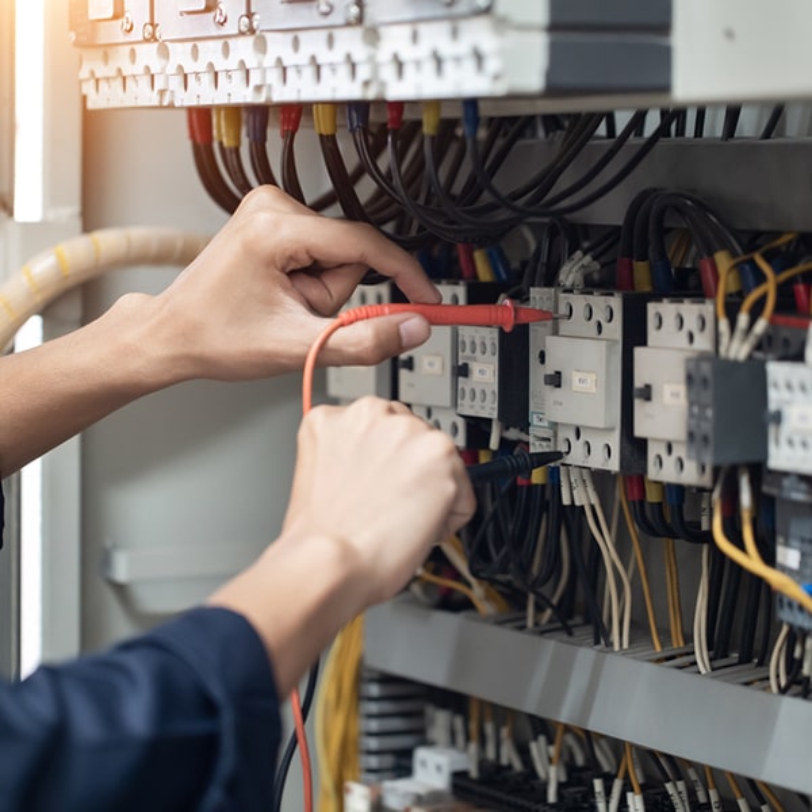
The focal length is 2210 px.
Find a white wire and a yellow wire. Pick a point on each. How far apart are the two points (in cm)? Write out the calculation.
White wire: at (613, 558), depth: about 113.5 cm
Yellow wire: at (640, 569), depth: about 115.5 cm
Gap in the image plane: about 1.7 cm
Depth gap = 115.5 - 113.5 = 2.0 cm
Distance = sqrt(gap in the image plane^2 + depth gap^2) = sqrt(1.7^2 + 2.0^2) = 2.6 cm
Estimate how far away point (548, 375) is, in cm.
107.6
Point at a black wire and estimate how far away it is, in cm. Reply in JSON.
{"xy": [728, 598], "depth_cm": 111.3}
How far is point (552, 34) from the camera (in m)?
0.872
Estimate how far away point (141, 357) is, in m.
1.066
